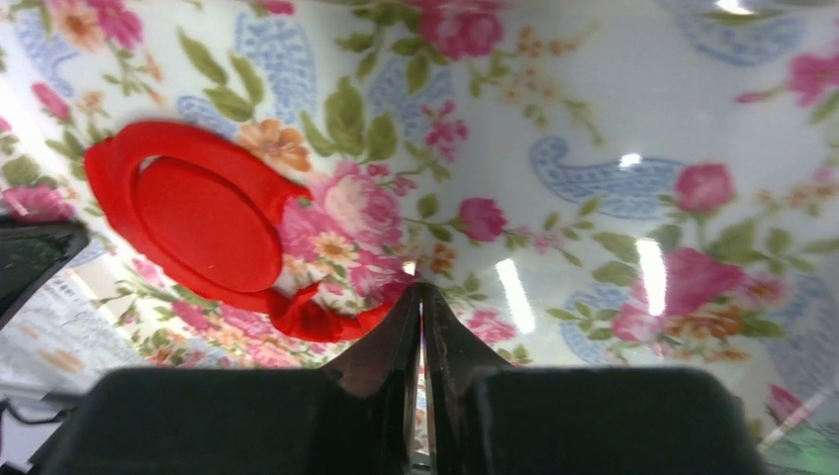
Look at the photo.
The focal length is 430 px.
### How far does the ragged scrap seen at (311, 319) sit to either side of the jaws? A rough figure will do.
About 5 centimeters left, I think.

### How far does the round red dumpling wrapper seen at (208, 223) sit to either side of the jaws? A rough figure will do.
About 8 centimeters left, I think.

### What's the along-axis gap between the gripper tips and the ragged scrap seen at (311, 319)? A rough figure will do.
1 centimeter forward.

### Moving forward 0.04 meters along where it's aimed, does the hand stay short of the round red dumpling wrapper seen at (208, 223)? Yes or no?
no

